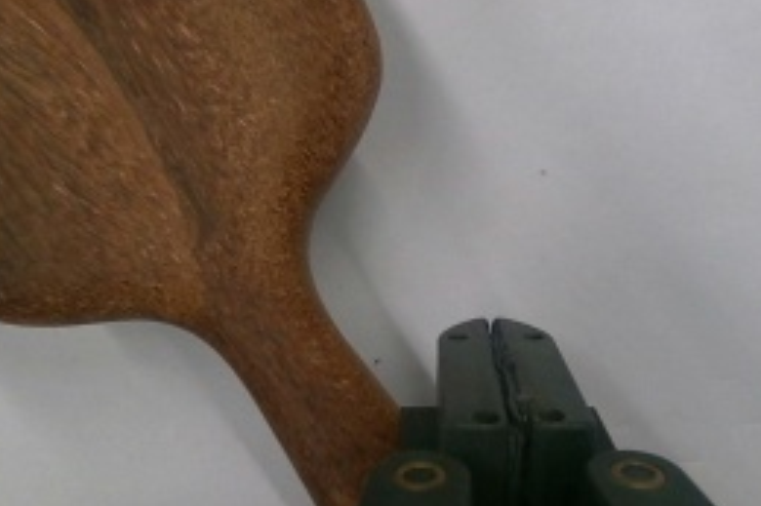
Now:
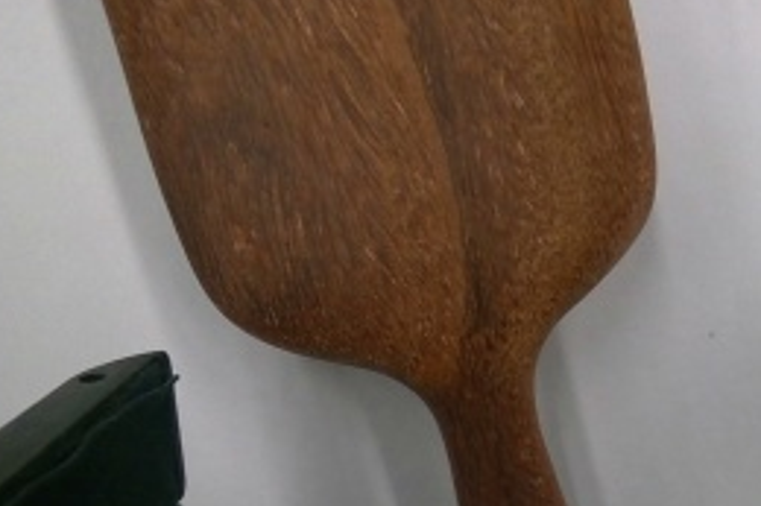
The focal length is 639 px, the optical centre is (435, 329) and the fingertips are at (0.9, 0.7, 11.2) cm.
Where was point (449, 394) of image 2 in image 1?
[208, 316]
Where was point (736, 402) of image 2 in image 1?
[593, 236]
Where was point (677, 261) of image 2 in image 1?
[477, 110]
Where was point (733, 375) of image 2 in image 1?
[580, 210]
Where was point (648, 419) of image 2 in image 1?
[503, 287]
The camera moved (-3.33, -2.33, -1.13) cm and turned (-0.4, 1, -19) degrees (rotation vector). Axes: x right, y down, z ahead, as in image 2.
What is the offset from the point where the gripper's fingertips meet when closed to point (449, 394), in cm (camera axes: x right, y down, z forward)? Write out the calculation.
Same point in image 1: (208, 316)
Lens distortion: small
With the camera's turn undone = (208, 316) rotated by (0.4, -1, 19) degrees = (213, 236)
Parallax in x = 213 − 449 = -236 px
Pixels from centre = 213 − 435 = -222 px
Depth = (focal length × move right − pixels from centre × move ahead) ÷ parallax = (639 × (-3.33) − (-222) × (-1.13)) ÷ (-236) = (-2127.87 − 250.86) ÷ (-236) = -2378.73 ÷ (-236) = 10.1 cm
Right of the camera = (x − centre x) × depth ÷ focal length = (449 − 435) × 10.1 ÷ 639 = 0.2 cm
Down from the camera = (y − centre y) × depth ÷ focal length = (394 − 329) × 10.1 ÷ 639 = 1.0 cm
From the fingertips = (right, down, depth) − fingertips = (0.2, 1.0, 10.1) − (0.9, 0.7, 11.2) = (-0.7, 0.3, -1.1) cm
Would closing now pinch that exact spot? yes
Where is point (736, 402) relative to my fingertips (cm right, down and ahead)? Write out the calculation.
Same point in image 1: (593, 236)
Lens distortion: small
With the camera's turn undone = (593, 236) rotated by (0.4, -1, 19) degrees = (604, 286)
Parallax in x = 604 − 736 = -132 px
Pixels from centre = 604 − 435 = 169 px
Depth = (focal length × move right − pixels from centre × move ahead) ÷ parallax = (639 × (-3.33) − 169 × (-1.13)) ÷ (-132) = (-2127.87 − (-190.97)) ÷ (-132) = -1936.9 ÷ (-132) = 14.7 cm
Right of the camera = (x − centre x) × depth ÷ focal length = (736 − 435) × 14.7 ÷ 639 = 6.9 cm
Down from the camera = (y − centre y) × depth ÷ focal length = (402 − 329) × 14.7 ÷ 639 = 1.7 cm
From the fingertips = (right, down, depth) − fingertips = (6.9, 1.7, 14.7) − (0.9, 0.7, 11.2) = (6.0, 1.0, 3.5) cm
Would closing now pinch that exact spot? no
